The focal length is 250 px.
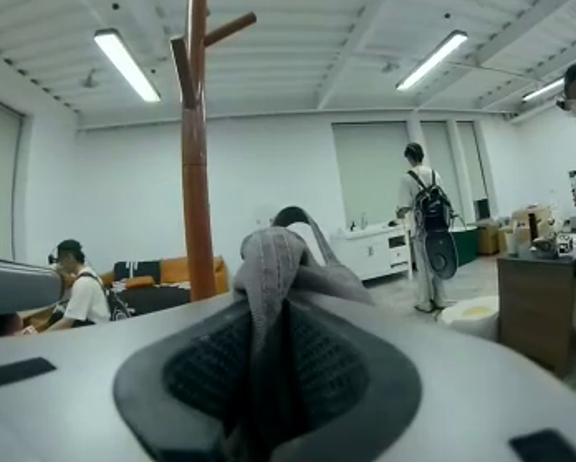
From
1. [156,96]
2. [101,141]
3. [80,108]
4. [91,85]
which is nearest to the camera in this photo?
[91,85]

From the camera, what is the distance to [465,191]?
18.681ft

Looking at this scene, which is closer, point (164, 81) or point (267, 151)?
point (164, 81)

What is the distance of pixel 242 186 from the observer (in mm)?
4795

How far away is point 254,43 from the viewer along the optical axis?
270.4cm

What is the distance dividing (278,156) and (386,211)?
2.69 metres

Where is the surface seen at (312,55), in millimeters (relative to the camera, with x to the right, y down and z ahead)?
(402, -2586, 3134)

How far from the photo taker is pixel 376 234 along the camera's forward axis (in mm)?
4694

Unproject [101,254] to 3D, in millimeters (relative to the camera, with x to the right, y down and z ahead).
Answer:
(-3580, 627, 4283)

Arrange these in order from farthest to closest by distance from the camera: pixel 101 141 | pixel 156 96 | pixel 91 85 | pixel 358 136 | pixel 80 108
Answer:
pixel 358 136 → pixel 101 141 → pixel 80 108 → pixel 156 96 → pixel 91 85

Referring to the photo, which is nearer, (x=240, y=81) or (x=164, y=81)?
(x=164, y=81)

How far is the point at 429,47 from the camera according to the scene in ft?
9.77

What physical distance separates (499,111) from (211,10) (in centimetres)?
761.2

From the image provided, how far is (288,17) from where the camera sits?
2.27 metres

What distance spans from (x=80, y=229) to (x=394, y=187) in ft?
22.10

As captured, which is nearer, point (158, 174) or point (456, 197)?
point (158, 174)

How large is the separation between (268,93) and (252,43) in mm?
1555

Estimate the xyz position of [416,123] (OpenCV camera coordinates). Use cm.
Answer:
(319.4, -246.8, 538.6)

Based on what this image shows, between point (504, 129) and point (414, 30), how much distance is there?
17.034 ft

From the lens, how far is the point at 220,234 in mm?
4797

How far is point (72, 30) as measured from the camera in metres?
1.69

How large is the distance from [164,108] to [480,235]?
292.86 inches

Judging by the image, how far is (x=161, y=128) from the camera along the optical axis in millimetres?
4316
